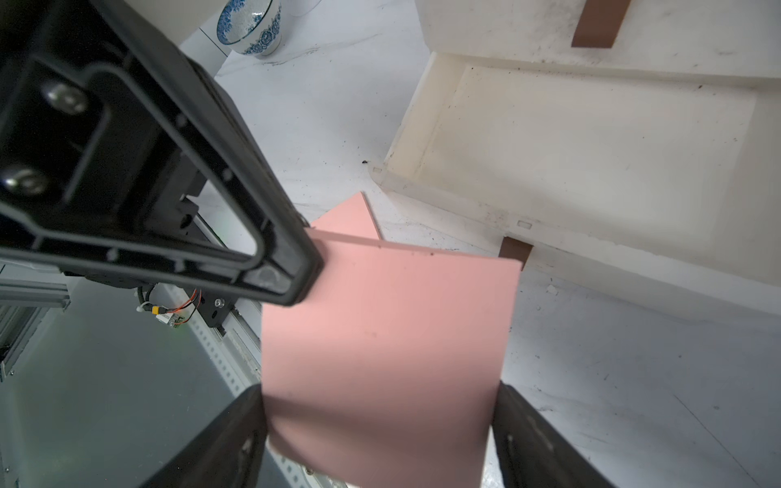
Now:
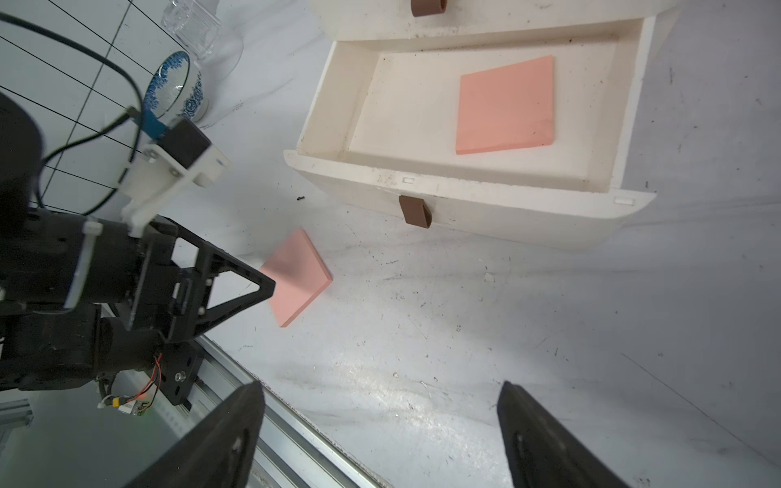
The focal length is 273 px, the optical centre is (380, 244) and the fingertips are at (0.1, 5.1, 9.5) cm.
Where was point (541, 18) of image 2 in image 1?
[710, 64]
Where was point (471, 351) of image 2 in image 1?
[518, 354]
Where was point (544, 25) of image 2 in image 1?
[708, 71]
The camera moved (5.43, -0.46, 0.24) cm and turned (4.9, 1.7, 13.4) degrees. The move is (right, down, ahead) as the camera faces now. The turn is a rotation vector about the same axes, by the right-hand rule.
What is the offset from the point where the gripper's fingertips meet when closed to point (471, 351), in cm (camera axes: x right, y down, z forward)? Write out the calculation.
In image 1: (518, 354)
Lens distortion: small
Without the rotation = (518, 354) rotated by (-4.9, -1.7, -13.4) degrees = (537, 345)
Shift in x = 537 - 471 = 66 px
Pixels from centre = 537 - 380 = 157 px
Depth = (focal length · move right - pixels from centre · move ahead) / shift = (273 · 5.43 - 157 · 0.24) / 66 = (1482.39 - 37.68) / 66 = 1444.71 / 66 = 21.9 cm
Right of the camera ≈ 7.3 cm
Down from the camera ≈ 8.0 cm
From the fingertips = (right, down, depth) - fingertips = (7.3, 8.0, 21.9) - (0.1, 5.1, 9.5) = (7.2, 2.9, 12.4) cm
Between the fingers? no
